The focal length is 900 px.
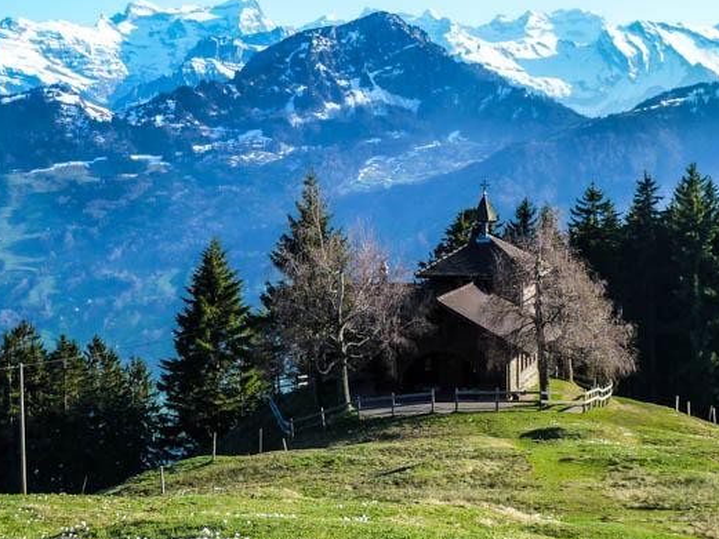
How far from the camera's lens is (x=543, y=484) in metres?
40.8

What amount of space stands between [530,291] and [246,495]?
39677mm

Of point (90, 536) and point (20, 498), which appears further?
point (20, 498)

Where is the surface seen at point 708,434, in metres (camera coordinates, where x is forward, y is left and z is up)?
(60.56, -23.48, -11.14)

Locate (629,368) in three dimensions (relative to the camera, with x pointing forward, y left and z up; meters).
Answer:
(68.11, -20.50, -7.53)

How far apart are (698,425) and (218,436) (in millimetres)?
39525

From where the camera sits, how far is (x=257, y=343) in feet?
237

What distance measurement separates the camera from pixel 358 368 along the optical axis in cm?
7434

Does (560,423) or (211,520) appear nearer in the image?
(211,520)

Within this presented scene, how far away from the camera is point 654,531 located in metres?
30.3

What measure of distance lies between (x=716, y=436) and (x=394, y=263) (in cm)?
2717

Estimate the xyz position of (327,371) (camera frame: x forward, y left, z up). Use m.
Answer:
(66.38, 2.35, -7.56)

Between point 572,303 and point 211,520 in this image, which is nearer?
point 211,520

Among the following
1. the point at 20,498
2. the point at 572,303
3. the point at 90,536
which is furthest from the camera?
the point at 572,303

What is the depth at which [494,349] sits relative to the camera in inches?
2676

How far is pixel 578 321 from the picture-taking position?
62.8 metres

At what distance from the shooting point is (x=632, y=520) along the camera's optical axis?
33309mm

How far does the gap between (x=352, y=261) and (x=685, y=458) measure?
30368 millimetres

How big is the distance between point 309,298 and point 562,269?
1838 cm

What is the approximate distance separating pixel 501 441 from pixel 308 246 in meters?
23.9

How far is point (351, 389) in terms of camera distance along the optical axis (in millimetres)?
75813

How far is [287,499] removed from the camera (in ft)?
117

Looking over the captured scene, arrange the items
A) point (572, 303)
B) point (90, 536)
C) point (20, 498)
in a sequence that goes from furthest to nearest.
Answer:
1. point (572, 303)
2. point (20, 498)
3. point (90, 536)
